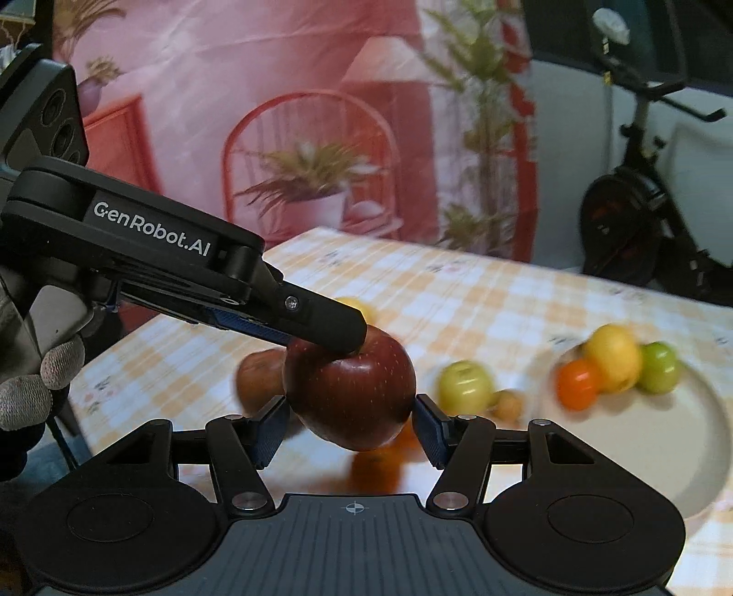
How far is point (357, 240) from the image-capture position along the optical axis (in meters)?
0.64

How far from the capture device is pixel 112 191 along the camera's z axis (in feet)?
0.21

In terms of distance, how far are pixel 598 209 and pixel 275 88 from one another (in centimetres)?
128.5

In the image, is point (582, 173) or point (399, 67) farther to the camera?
point (582, 173)

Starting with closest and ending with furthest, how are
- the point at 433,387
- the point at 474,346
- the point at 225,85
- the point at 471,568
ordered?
the point at 471,568, the point at 433,387, the point at 474,346, the point at 225,85

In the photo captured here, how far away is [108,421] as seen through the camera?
0.961 feet

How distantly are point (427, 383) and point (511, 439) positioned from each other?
21.4 centimetres

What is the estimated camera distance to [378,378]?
0.424ft

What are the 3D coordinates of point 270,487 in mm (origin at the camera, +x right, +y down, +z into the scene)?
(-59, 123, 225)

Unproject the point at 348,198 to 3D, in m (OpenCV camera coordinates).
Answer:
(-0.006, -0.285, 0.771)

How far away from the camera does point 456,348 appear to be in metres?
0.33

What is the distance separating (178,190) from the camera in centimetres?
62.6

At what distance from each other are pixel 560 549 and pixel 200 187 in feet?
2.53

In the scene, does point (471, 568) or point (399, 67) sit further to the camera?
point (399, 67)

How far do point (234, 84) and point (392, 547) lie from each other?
2.533ft

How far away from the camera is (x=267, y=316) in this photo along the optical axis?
11.8 centimetres

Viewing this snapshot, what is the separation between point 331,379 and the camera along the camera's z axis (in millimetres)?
128

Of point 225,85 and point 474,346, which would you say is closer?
point 474,346

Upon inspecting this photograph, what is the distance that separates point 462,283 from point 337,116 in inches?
19.33

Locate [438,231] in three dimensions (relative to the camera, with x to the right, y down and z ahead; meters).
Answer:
(0.238, -0.243, 0.895)

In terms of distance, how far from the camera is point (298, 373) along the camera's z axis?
5.27 inches

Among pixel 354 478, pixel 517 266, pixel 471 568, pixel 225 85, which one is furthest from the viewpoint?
pixel 225 85

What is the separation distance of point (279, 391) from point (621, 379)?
27.0 centimetres
